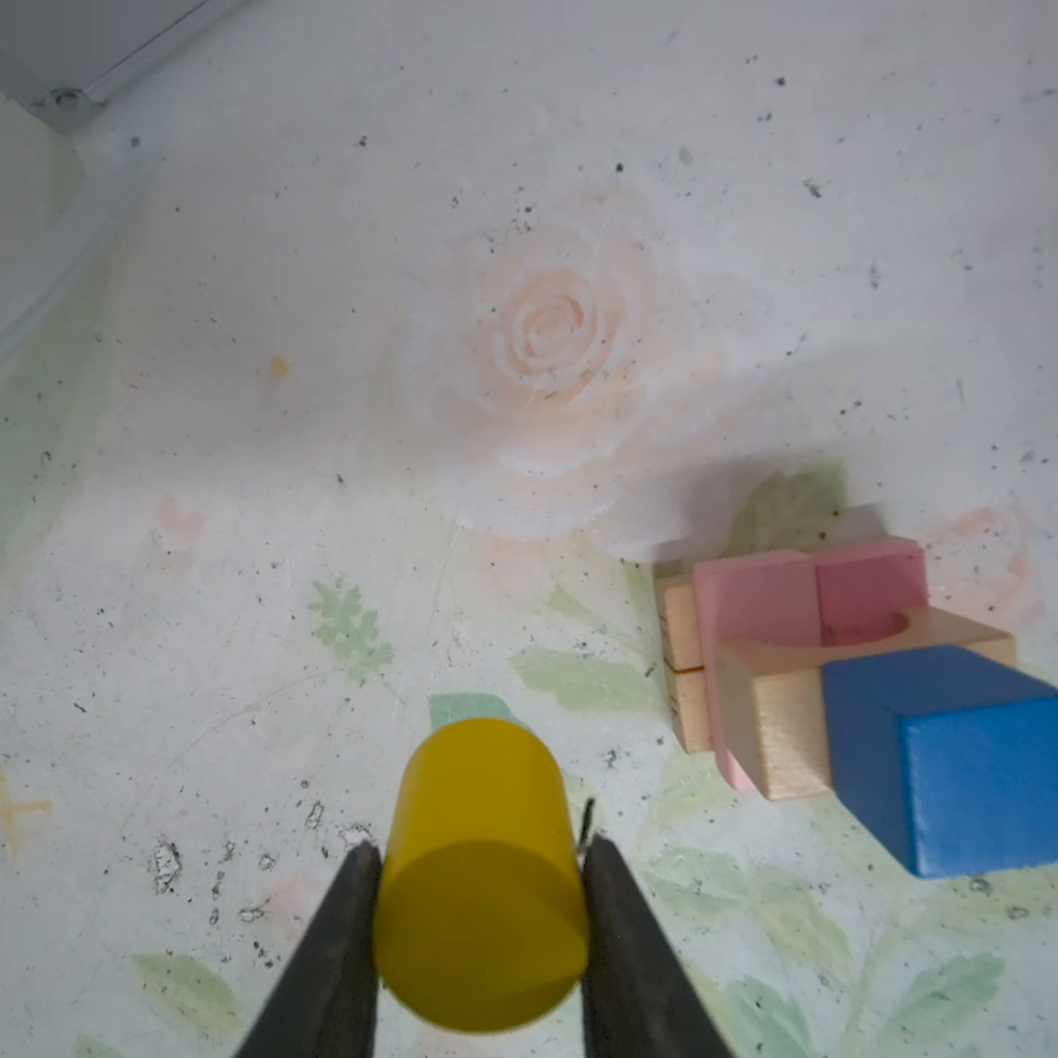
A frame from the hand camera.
If you traced a finger across the picture starting from its right side, would it hit the blue block located at [948, 728] after the yellow cylinder located at [482, 924]?
Answer:
no
Taking error as where the robot ended minus where it should be, in image x increasing rightward: if it should be at the yellow cylinder located at [482, 924] but ended at the blue block located at [948, 728], is the error negative or positive?
Answer:
positive
